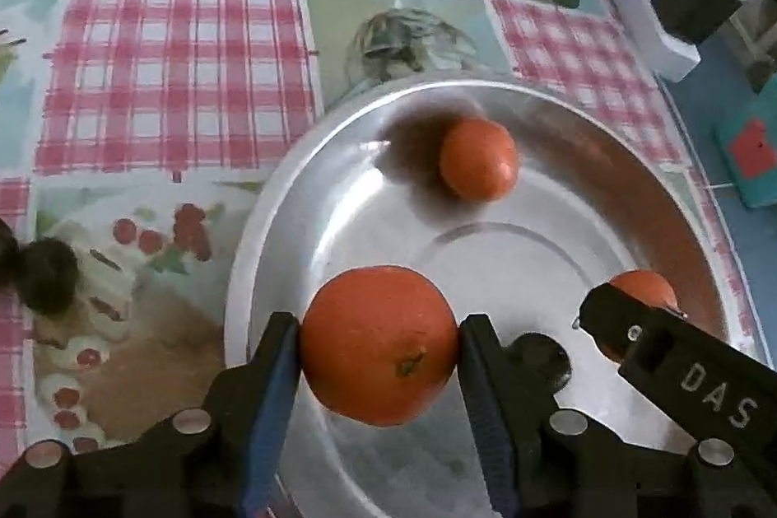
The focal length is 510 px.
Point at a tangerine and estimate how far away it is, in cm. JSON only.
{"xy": [380, 339], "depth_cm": 10.6}
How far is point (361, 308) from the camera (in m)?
0.11
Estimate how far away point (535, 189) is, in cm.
23.7
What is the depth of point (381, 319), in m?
0.11
